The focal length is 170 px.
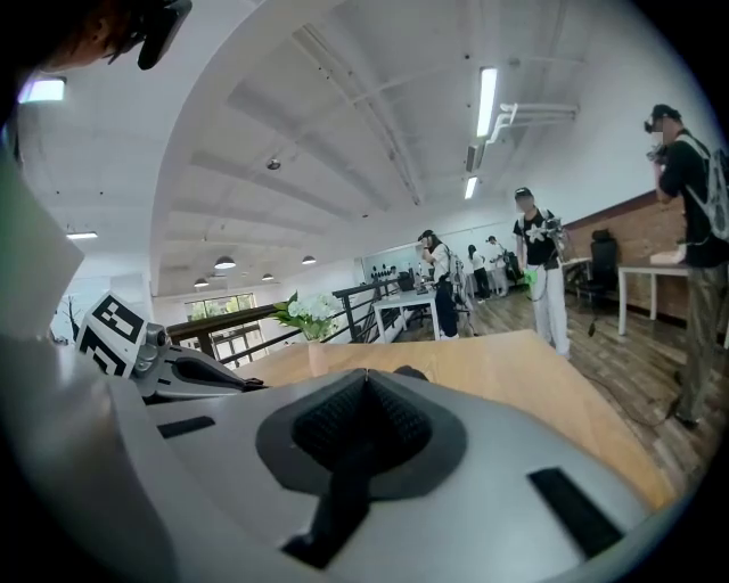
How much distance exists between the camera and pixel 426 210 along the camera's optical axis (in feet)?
17.161

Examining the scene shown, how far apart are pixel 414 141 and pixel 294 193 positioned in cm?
298.5

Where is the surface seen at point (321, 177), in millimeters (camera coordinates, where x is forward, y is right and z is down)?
(3536, -1029, -2582)

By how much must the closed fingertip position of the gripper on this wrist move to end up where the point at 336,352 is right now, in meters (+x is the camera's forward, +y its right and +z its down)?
(0.623, -0.124, 0.232)

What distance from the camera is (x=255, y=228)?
183.88 inches

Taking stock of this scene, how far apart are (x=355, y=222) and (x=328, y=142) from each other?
3.538m

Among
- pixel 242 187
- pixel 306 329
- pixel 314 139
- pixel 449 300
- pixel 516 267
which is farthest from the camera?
pixel 516 267

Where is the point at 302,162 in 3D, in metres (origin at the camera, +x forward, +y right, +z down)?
(2.896, -1.279, -2.531)

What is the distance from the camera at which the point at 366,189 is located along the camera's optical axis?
170.26 inches

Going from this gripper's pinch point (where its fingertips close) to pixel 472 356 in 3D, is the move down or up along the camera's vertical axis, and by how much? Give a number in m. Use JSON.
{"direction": "down", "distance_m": 0.145}

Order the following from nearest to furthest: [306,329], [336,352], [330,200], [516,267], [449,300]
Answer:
[306,329], [336,352], [449,300], [516,267], [330,200]

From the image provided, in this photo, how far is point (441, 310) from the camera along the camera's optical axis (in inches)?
83.34

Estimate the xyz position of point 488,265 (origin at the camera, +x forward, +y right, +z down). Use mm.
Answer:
(4104, 3316, -605)

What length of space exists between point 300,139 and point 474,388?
355.9 cm

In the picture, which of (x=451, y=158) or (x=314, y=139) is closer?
(x=314, y=139)

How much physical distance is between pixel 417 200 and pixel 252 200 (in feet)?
15.444

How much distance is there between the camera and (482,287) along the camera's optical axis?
4.073m

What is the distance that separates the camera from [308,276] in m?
6.420

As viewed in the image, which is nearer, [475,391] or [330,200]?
[475,391]

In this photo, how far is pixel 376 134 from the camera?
2258 mm

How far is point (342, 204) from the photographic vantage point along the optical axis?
5.063 metres

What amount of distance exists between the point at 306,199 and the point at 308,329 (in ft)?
15.491

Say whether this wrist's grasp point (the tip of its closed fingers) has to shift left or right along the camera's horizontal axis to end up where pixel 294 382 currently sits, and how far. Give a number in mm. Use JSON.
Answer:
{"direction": "left", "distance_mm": 230}

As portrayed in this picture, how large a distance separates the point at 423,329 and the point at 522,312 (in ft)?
6.039

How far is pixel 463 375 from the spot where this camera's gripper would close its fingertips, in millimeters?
392

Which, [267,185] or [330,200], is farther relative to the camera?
[330,200]

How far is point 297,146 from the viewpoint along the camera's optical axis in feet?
7.931
